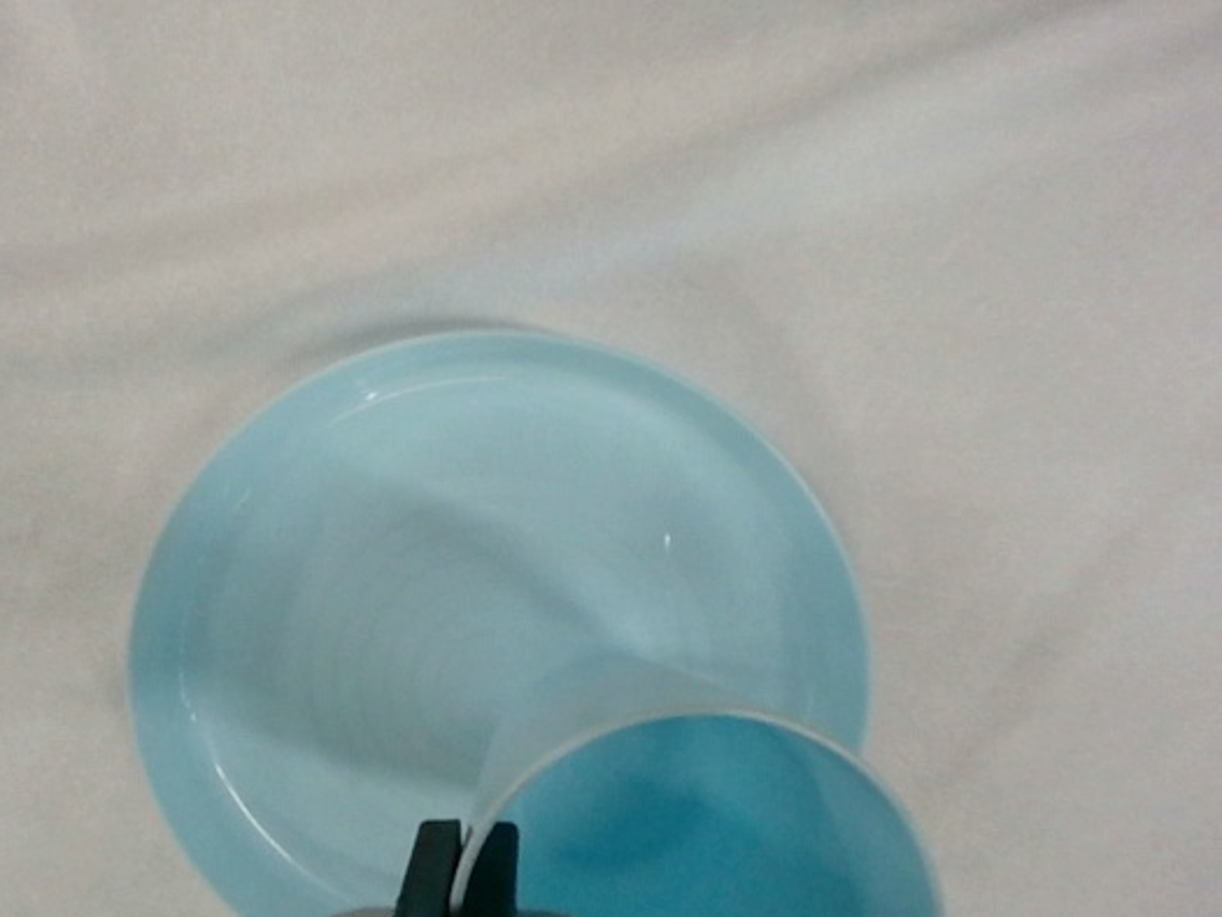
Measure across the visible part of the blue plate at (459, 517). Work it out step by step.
Physical span: about 18.6 cm
Edge pixels: (134, 720), (800, 482)
Span in pixels = sqrt((800 - 134)^2 + (720 - 482)^2) = 707 px
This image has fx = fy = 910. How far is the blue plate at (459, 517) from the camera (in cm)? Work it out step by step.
Depth = focal length * physical span / span in pixels = 910 * 18.6 / 707 = 23.9 cm
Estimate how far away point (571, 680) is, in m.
0.22
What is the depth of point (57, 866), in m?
0.26
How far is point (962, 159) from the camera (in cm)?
20.5
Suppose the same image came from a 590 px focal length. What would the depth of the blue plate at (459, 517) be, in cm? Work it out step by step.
Depth = focal length * physical span / span in pixels = 590 * 18.6 / 707 = 15.5 cm
